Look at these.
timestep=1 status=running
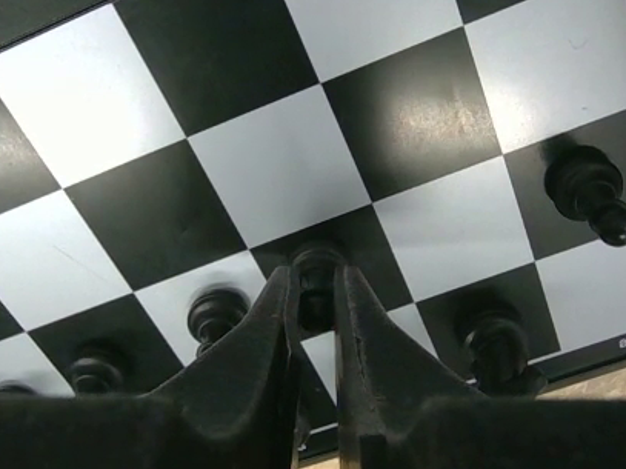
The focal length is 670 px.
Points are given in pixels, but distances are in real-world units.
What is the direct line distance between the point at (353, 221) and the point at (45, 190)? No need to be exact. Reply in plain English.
It's about 7 cm.
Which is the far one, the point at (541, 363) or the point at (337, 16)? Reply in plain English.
Looks like the point at (541, 363).
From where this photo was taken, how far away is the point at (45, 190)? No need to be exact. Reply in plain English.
I'd estimate 15 cm.
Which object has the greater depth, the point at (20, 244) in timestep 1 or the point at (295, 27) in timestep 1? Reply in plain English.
The point at (20, 244) in timestep 1.
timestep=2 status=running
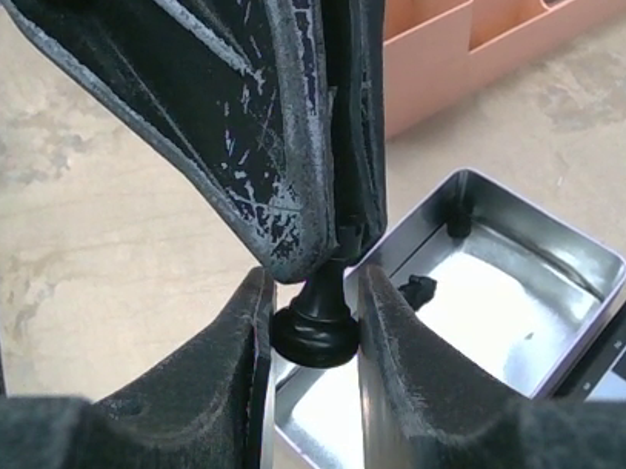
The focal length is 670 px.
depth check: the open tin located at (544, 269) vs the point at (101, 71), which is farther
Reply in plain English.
It's the open tin located at (544, 269).
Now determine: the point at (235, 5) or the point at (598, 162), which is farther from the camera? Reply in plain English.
The farther one is the point at (598, 162).
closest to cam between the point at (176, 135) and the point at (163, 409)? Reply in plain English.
Closer: the point at (163, 409)
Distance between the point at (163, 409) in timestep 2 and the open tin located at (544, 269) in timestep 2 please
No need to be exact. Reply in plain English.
Straight line: 37 cm.
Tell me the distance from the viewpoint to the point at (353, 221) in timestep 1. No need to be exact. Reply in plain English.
The camera is 16 cm from the point at (353, 221) in timestep 1.
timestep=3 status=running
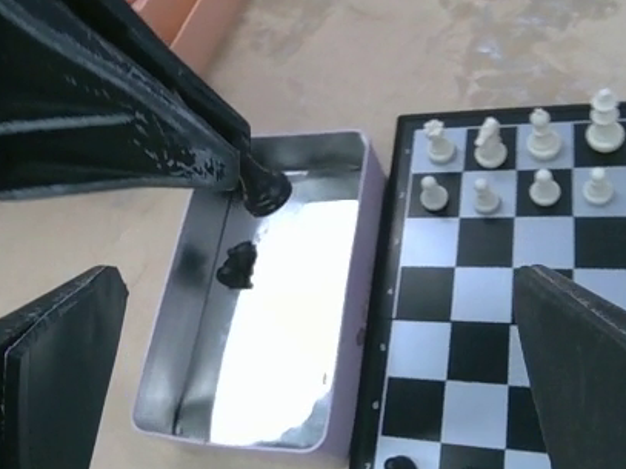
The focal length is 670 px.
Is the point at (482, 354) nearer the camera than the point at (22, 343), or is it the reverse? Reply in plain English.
Closer: the point at (22, 343)
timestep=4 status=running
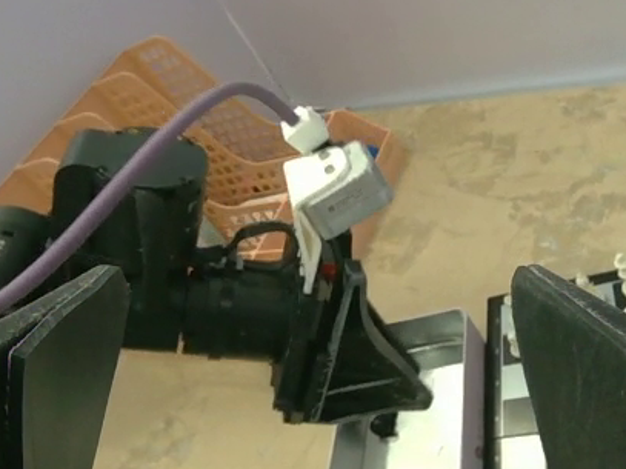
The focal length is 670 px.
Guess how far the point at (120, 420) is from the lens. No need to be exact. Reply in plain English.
It's about 82 cm away.
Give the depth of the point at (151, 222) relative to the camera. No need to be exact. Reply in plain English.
I'd say 31 cm.
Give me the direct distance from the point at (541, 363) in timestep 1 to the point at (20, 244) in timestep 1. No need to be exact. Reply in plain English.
14 cm or so.
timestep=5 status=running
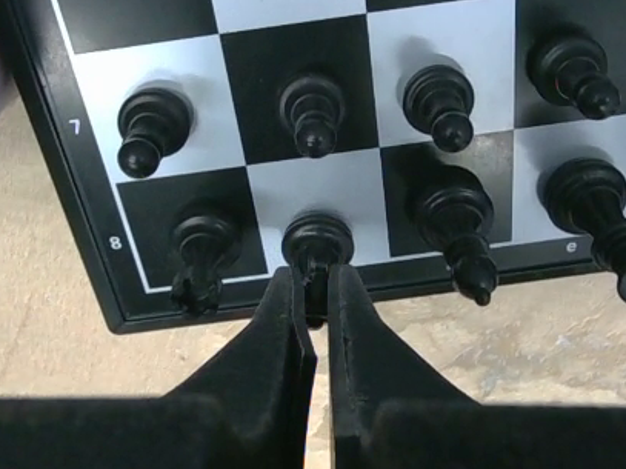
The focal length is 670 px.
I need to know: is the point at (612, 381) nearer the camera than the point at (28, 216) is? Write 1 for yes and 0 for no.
0
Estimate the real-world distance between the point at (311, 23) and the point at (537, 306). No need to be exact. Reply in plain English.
Around 12 cm.
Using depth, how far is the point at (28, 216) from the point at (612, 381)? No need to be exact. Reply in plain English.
Roughly 19 cm.
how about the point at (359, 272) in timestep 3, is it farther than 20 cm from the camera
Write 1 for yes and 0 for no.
1
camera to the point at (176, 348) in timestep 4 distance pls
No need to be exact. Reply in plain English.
It's 35 cm away.
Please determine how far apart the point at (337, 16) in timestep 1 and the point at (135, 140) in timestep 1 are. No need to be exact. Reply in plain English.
The distance is about 5 cm.
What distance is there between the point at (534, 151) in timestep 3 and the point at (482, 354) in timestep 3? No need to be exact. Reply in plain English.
My estimate is 12 cm.
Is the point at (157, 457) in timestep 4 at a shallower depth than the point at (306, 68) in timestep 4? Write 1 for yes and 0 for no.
1
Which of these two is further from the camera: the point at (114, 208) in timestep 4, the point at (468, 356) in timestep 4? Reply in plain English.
My answer is the point at (468, 356) in timestep 4.
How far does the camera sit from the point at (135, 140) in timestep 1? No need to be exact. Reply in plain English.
I'd say 15 cm.
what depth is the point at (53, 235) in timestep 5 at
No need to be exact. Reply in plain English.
I'd say 19 cm.
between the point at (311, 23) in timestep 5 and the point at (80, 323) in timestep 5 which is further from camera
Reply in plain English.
The point at (80, 323) in timestep 5.
